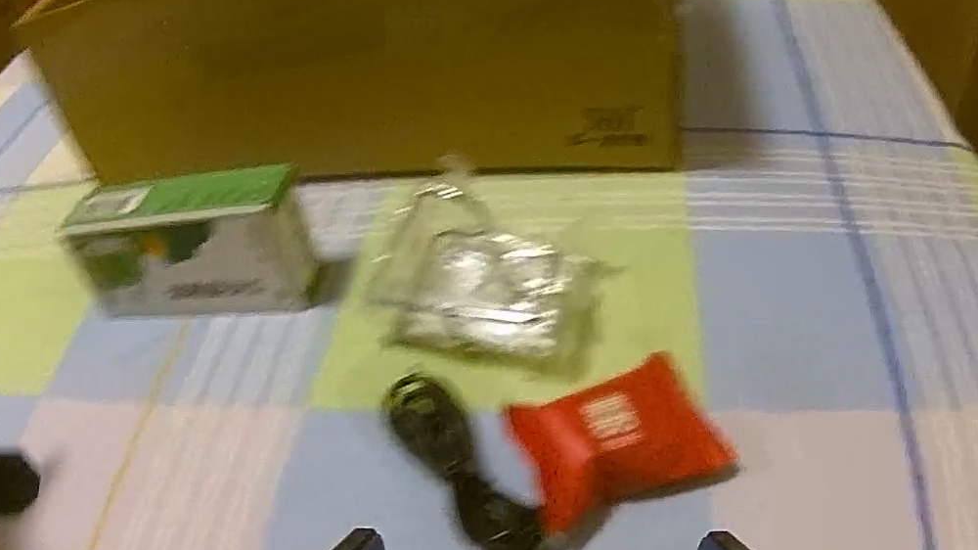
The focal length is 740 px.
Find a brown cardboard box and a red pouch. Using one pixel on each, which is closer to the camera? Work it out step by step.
Brown cardboard box: at (380, 7), depth ≈ 27.6 cm
Red pouch: at (630, 435), depth ≈ 22.3 cm
Depths: 22.3 < 27.6
Closer to the camera: red pouch
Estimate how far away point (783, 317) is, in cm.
27.6
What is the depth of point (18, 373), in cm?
30.0
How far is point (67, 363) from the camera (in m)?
0.30
